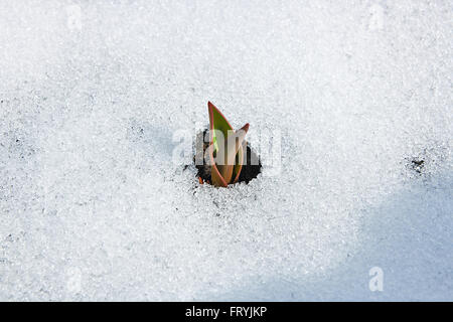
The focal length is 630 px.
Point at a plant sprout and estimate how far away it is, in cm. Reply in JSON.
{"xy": [224, 148], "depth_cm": 56.8}
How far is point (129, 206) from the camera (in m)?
0.598
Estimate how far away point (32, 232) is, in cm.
58.8
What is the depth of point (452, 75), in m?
0.685
